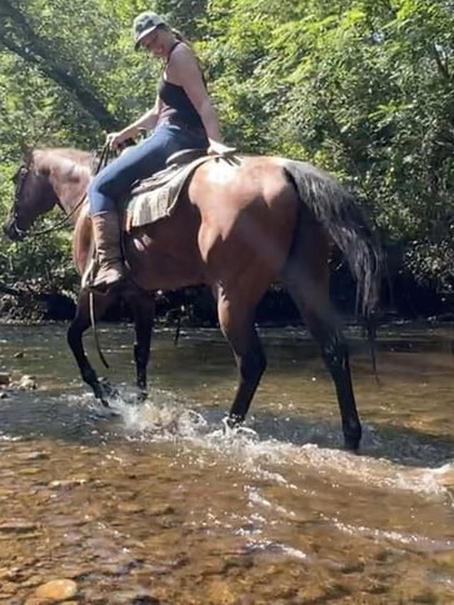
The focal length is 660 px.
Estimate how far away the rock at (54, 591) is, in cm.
210.9
